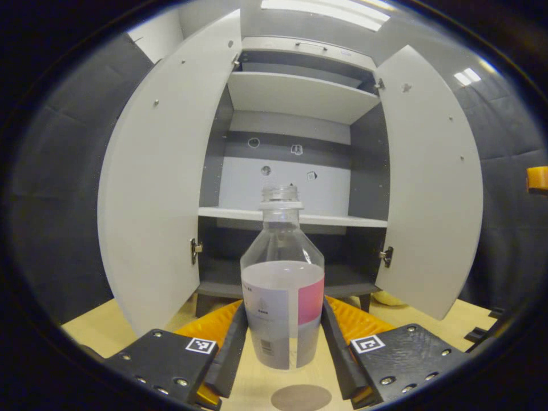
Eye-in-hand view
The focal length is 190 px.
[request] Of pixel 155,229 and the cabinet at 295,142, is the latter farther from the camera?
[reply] yep
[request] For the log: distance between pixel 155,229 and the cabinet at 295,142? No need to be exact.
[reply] 66 centimeters
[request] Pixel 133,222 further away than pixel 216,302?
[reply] nope
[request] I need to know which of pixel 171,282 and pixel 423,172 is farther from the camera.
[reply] pixel 423,172
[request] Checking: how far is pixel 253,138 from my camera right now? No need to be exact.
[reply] 71 centimeters
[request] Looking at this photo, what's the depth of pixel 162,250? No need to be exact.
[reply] 24 centimeters
